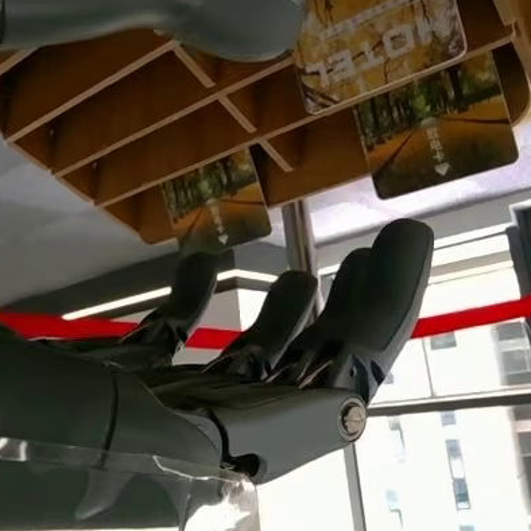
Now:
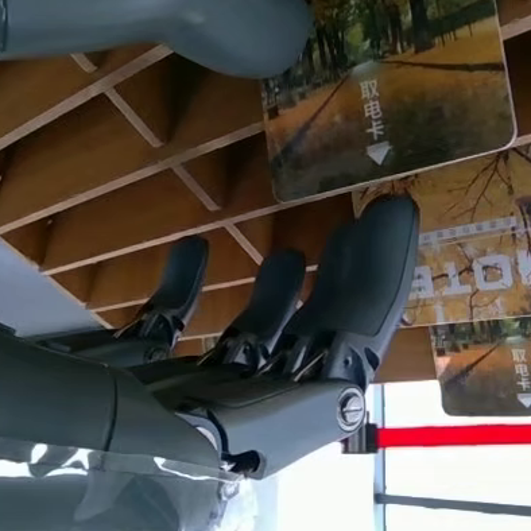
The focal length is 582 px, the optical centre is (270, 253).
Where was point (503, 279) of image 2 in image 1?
[407, 44]
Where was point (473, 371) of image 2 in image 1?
[398, 157]
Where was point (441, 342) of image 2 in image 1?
[369, 140]
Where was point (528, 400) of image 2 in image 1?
[444, 169]
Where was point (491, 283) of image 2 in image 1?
[398, 50]
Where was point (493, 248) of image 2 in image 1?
[397, 20]
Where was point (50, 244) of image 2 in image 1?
[12, 109]
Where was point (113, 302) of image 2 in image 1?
[79, 157]
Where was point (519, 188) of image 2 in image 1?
out of view
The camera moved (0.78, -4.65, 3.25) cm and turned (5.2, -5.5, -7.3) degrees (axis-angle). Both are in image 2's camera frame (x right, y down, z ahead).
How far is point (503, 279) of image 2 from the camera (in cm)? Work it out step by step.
Match in image 1: (407, 44)
Lens distortion: small
With the camera's turn undone = (407, 44) rotated by (-5.2, 5.5, 7.3) degrees = (485, 119)
Disparity in y = 119 - 279 = -160 px
Pixels from centre = 119 - 253 = -134 px
Depth = (focal length × move down - pixels from centre × move ahead) / disparity = (582 × (-4.65) - (-134) × 3.25) / (-160) = (-2706.3 - (-435.5)) / (-160) = -2270.8 / (-160) = 14.2 cm
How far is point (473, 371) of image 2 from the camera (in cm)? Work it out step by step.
Match in image 1: (398, 157)
Lens distortion: small
With the camera's turn undone = (398, 157) rotated by (-5.2, 5.5, 7.3) degrees = (464, 230)
Disparity in y = 230 - 371 = -141 px
Pixels from centre = 230 - 253 = -23 px
Depth = (focal length × move down - pixels from centre × move ahead) / disparity = (582 × (-4.65) - (-23) × 3.25) / (-141) = (-2706.3 - (-74.75)) / (-141) = -2631.55 / (-141) = 18.7 cm
